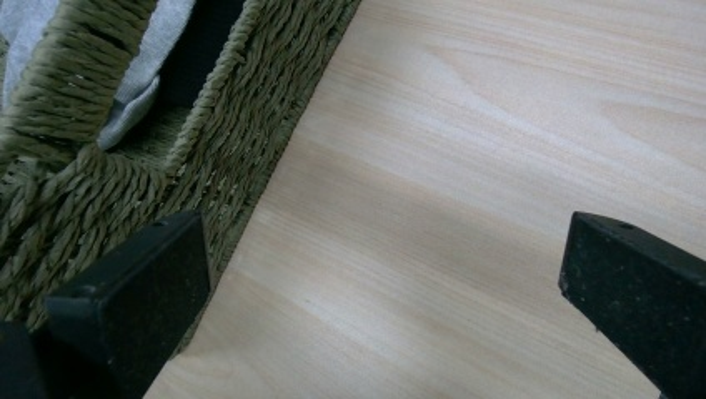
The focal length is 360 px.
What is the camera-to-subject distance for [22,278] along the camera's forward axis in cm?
10.3

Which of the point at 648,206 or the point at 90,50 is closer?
the point at 90,50

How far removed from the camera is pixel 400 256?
0.171 m

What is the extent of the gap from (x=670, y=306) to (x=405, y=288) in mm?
110

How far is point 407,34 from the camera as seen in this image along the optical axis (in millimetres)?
191

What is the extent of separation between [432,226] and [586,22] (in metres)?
0.121

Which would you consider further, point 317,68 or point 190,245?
point 317,68

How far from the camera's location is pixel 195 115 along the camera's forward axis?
5.21 inches

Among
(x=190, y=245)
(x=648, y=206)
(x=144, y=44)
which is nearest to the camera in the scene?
(x=190, y=245)

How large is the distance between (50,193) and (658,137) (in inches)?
8.74

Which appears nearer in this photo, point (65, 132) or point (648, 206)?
point (65, 132)

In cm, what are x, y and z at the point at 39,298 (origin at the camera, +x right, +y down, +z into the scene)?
(-9.5, 3.0, 10.9)

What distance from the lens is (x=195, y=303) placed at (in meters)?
0.082

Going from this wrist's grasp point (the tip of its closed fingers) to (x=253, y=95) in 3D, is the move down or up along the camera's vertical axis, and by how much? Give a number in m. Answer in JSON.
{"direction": "up", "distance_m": 0.054}

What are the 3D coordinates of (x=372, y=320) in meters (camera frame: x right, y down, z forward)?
(0.010, 0.056, 0.169)

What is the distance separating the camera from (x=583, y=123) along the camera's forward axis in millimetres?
161

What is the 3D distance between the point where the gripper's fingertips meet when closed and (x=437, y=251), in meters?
0.064

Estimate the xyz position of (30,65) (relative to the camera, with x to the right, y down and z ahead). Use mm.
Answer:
(-78, -33, 87)

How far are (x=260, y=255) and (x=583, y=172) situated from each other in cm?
15.8

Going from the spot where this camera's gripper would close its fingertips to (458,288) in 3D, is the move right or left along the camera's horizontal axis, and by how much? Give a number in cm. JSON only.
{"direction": "right", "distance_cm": 3.9}

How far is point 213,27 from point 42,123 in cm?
12.1

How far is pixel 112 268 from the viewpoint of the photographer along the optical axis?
0.062 m

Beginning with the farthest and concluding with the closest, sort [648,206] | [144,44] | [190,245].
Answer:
[144,44], [648,206], [190,245]

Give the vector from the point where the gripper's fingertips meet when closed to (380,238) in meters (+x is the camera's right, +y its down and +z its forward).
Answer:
(0.005, 0.010, 0.063)

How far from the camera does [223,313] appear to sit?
18.9 centimetres

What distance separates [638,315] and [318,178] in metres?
0.143

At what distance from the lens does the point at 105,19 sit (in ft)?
0.309
